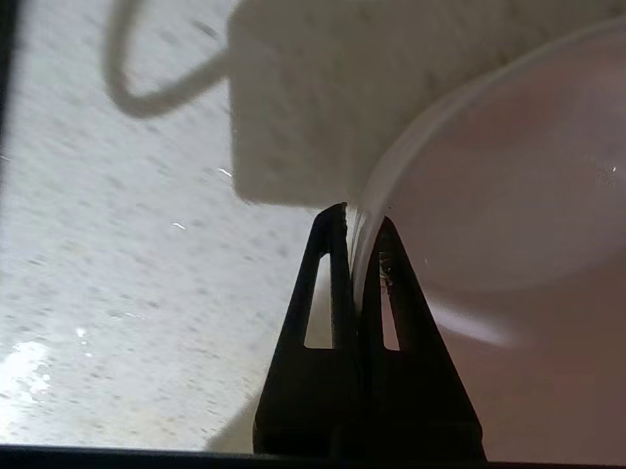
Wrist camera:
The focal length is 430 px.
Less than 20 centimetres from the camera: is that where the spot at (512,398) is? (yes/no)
yes
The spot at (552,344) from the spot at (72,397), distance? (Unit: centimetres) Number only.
22.9
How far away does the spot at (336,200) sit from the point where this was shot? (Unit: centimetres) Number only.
15.0
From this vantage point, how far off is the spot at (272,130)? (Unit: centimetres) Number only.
13.8
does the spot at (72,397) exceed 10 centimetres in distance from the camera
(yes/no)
yes
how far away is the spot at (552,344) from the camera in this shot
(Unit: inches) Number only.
6.4
